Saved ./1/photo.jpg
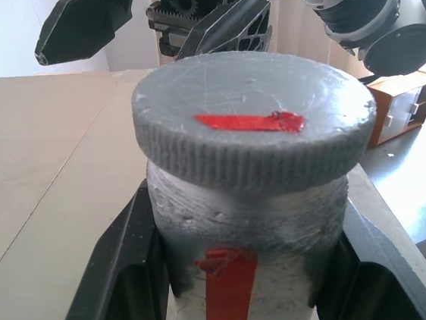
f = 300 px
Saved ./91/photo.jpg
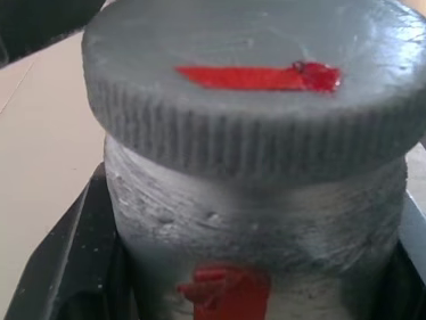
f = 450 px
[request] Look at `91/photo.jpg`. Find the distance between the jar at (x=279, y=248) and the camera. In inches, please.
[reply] ~2.3 inches
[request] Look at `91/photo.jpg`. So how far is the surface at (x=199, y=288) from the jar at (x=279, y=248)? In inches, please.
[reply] ~0.5 inches
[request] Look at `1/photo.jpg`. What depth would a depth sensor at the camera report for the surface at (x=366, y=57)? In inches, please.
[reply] ~11.4 inches
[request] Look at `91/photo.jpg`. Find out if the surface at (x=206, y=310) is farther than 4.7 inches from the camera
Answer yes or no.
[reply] no
